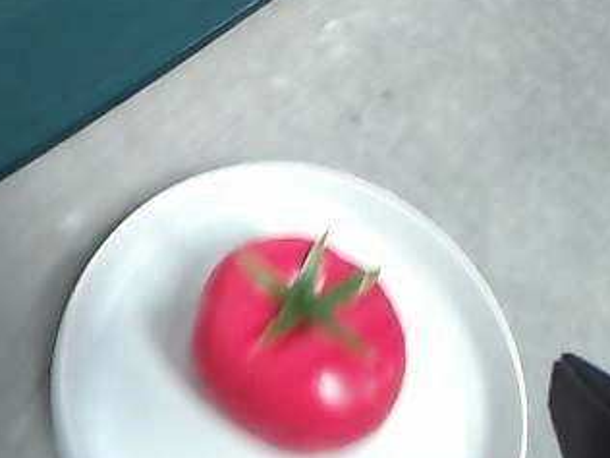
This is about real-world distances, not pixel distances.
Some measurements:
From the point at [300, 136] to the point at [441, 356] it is 120 mm.
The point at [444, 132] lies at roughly 442 mm from the camera.
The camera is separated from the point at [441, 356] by 384 mm.
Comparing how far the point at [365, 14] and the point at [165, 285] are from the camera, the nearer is the point at [165, 285].
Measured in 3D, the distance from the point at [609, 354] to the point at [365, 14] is 205 mm.
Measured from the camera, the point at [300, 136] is 419 mm away.
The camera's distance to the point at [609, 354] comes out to 411 mm.
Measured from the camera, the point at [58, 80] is 393 mm away.
